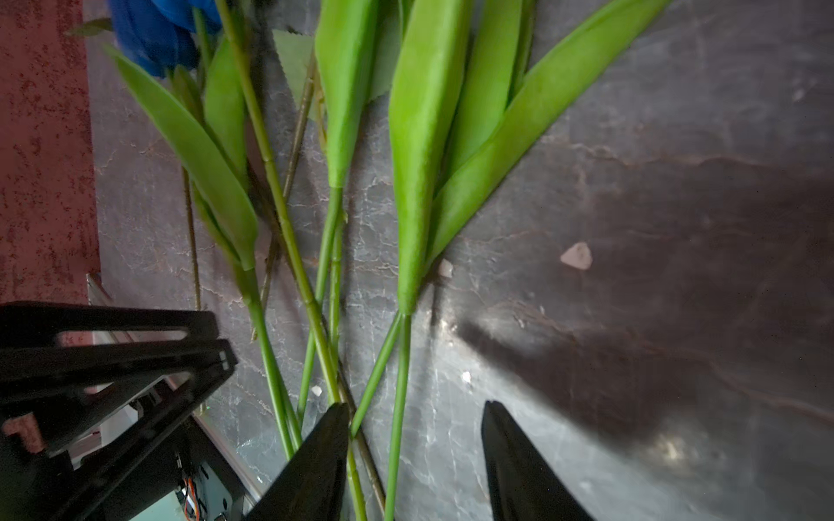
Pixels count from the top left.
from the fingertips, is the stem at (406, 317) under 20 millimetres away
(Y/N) N
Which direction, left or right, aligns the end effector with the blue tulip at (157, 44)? left
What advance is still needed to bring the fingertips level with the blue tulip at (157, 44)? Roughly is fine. around 12 centimetres
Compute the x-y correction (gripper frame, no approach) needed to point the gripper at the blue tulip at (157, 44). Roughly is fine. 13 centimetres to the left, 11 centimetres up
